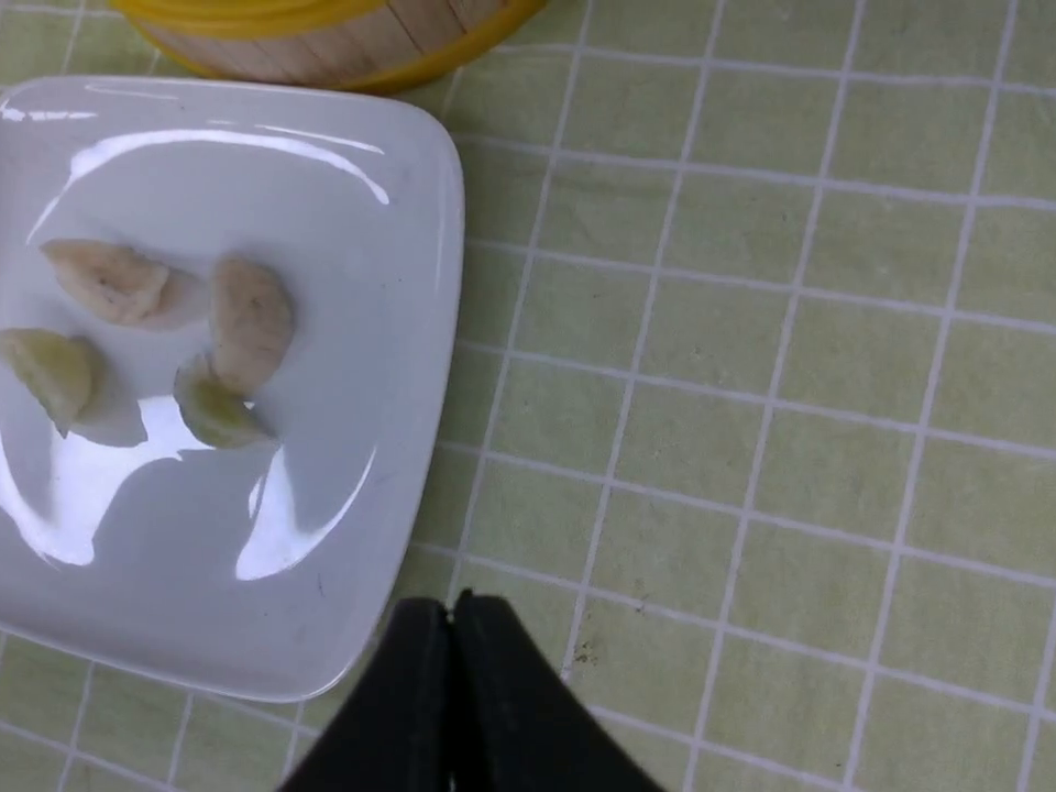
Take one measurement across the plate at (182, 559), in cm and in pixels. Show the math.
Real size ≈ 23.8 cm
Opposite edges: (117, 665), (254, 85)
Apparent size = sqrt((254 - 117)^2 + (665 - 85)^2) = 596 px
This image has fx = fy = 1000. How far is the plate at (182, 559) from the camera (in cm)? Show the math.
Depth = focal length * real size / apparent size = 1000 * 23.8 / 596 = 39.9 cm
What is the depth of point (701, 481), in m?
0.349
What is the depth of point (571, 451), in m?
0.365
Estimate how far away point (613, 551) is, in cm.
35.5
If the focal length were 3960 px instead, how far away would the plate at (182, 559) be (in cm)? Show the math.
Depth = focal length * real size / apparent size = 3960 * 23.8 / 596 = 158.1 cm
